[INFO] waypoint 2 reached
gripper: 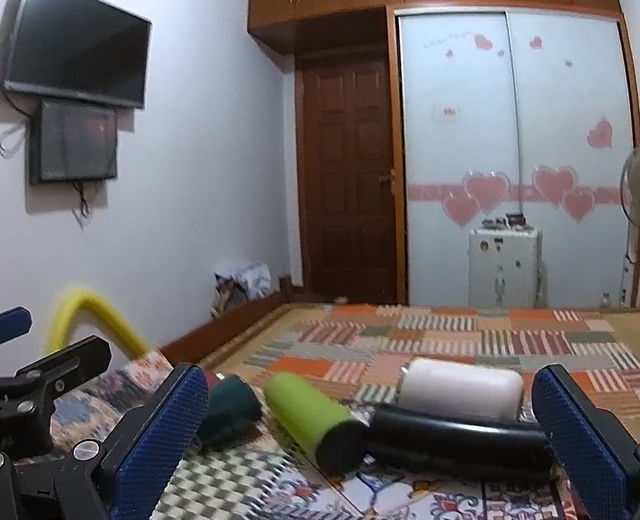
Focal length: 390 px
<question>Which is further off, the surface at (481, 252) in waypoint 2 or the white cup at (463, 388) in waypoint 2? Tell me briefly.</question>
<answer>The farther one is the surface at (481, 252) in waypoint 2.</answer>
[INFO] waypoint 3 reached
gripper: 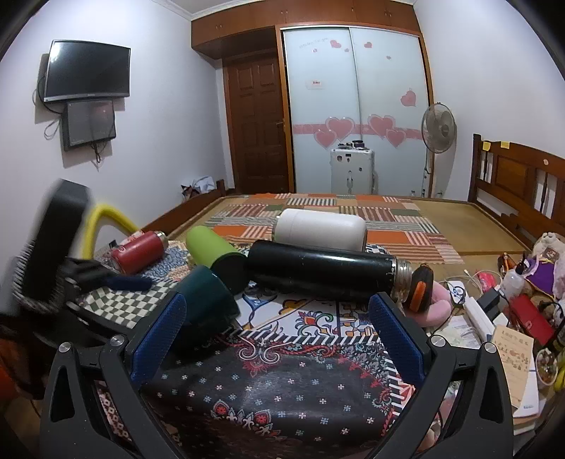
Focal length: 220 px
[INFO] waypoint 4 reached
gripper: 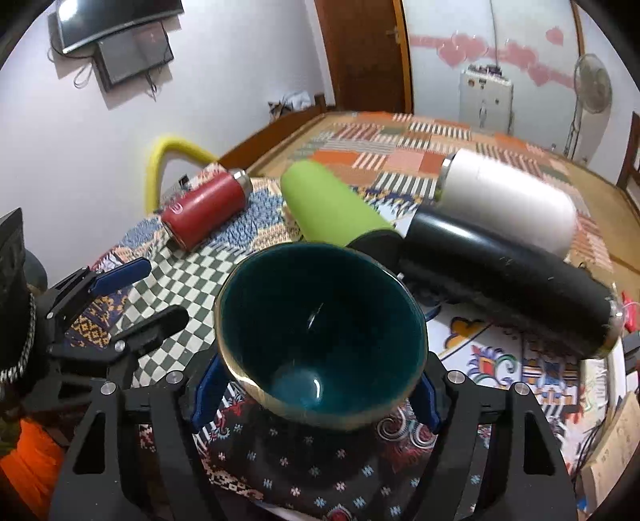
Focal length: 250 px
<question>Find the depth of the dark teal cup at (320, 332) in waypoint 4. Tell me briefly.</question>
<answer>About 0.13 m.</answer>
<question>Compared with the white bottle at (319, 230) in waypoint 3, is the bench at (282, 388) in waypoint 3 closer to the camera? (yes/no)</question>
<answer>Yes</answer>
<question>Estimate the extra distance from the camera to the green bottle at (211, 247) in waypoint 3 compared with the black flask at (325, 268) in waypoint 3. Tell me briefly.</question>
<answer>Depth difference is 0.06 m.</answer>
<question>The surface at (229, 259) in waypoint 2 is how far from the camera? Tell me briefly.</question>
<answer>Roughly 2.37 m.</answer>
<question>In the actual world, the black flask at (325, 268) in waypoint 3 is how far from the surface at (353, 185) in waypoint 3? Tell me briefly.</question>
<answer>Around 1.67 m, point to point.</answer>
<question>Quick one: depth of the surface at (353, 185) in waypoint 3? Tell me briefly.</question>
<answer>The depth is 1.74 m.</answer>
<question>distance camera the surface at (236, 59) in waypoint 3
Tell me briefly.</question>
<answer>Approximately 2.22 m.</answer>
